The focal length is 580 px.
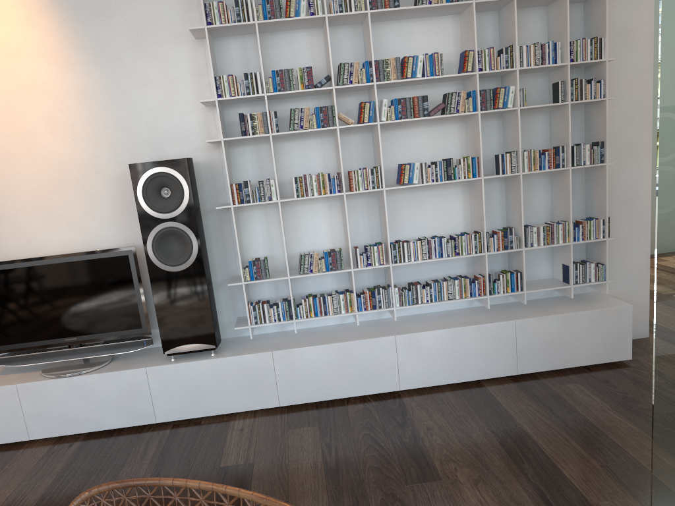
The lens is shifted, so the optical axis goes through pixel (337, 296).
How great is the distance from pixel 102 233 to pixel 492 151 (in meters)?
2.17

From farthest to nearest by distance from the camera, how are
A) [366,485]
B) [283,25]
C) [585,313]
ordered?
[585,313] → [283,25] → [366,485]

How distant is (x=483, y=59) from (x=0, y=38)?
7.86 ft

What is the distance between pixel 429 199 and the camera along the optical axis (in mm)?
3242

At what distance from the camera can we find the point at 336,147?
305 centimetres

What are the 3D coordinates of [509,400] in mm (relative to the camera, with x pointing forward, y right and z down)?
(2887, 850, 513)

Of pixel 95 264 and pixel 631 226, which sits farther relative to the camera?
pixel 631 226

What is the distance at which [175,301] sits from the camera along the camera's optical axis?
292cm

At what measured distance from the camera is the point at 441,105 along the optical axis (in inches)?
116

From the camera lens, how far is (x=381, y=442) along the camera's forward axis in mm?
2604

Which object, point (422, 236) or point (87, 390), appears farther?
point (422, 236)

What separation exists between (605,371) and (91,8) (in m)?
3.22

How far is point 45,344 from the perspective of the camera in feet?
9.97

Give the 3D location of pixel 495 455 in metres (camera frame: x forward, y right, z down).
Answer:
(2.39, 0.65, 0.65)

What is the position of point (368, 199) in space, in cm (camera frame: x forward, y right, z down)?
(321, 17, -54)

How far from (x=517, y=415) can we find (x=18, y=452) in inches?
96.2

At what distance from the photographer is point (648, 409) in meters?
2.64

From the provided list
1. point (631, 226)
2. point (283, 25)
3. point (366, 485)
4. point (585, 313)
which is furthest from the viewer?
point (631, 226)

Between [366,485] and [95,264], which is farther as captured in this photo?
[95,264]

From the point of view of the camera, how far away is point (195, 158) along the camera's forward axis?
10.1ft

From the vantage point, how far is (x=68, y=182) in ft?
10.0

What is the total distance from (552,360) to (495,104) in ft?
4.52

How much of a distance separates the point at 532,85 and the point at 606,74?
37cm
